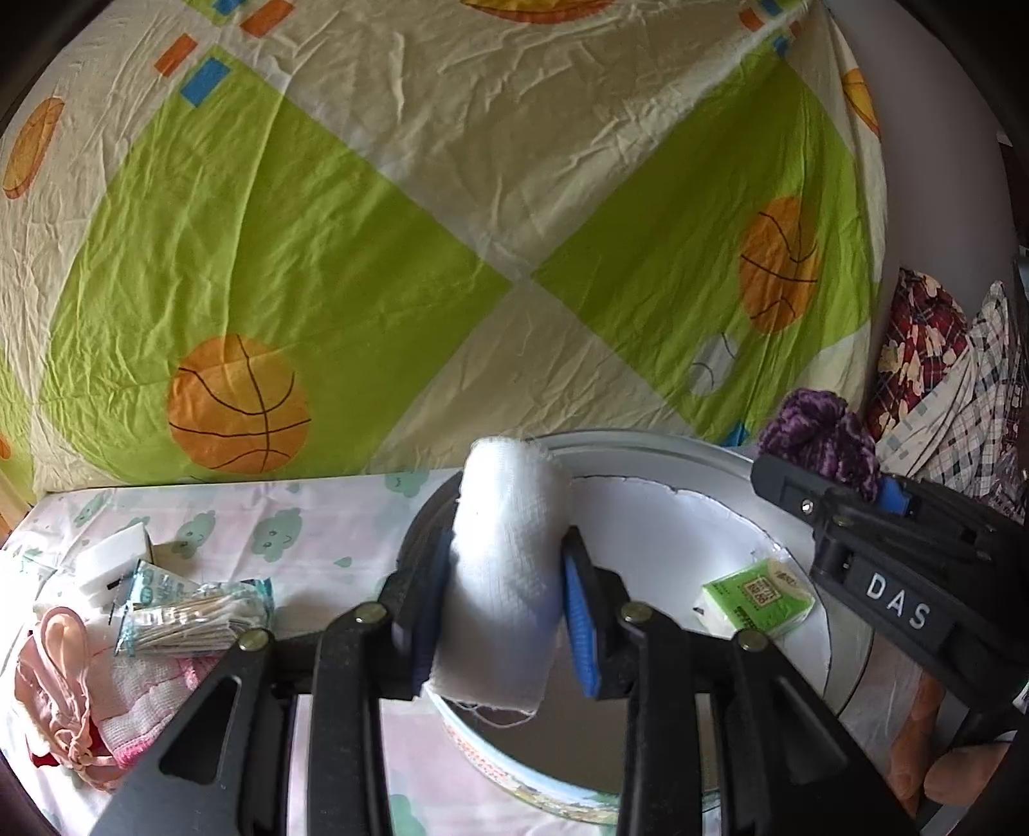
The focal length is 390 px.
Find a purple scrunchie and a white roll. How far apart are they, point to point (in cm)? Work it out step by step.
Purple scrunchie: at (812, 431), depth ~ 11.8 cm
White roll: at (501, 602), depth ~ 9.0 cm
Offset across the image ~ 12.8 cm
Depth offset = 11.8 - 9.0 = 2.8 cm
Straight-line distance = sqrt(offset across the image**2 + depth offset**2) = sqrt(12.8**2 + 2.8**2) = 13.1 cm
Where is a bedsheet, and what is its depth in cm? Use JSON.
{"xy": [294, 239], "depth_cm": 22.2}
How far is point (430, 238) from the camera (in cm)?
24.9
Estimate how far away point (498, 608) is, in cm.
8.9
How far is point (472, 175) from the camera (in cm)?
23.2
